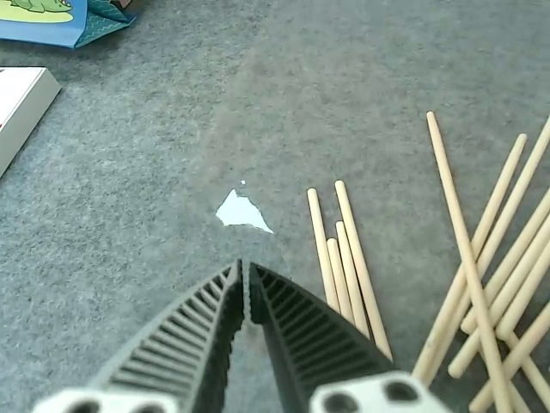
How far would I have to move to get from the pale paper scrap seen at <241, 211> to the blue printed sheet seen at <51, 17> in a straight line? Straight-line distance, the pale paper scrap seen at <241, 211> to the blue printed sheet seen at <51, 17>: 26.1 centimeters.
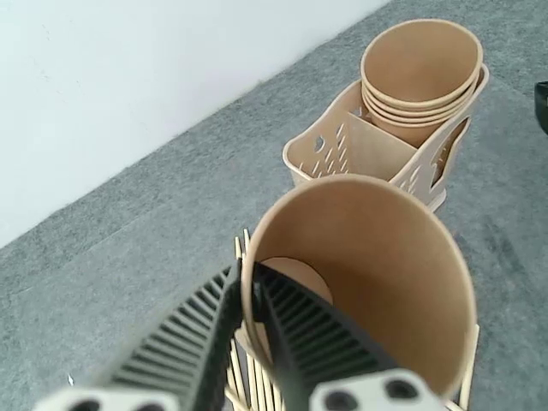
How far would I have to move to get from the spot at <14, 121> to the spot at <155, 380> in a straight line? Straight-line distance, the spot at <14, 121> to the spot at <155, 380>: 43.1 centimeters.
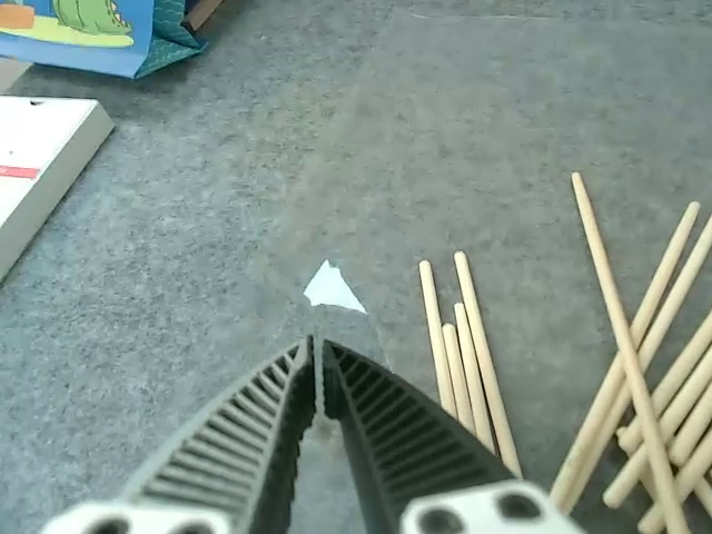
How far would I have to move to get from the spot at <450, 77> to the white paper scrap seen at <330, 287> in a straight line? Straight-line distance, the spot at <450, 77> to the white paper scrap seen at <330, 287>: 17.2 centimeters.
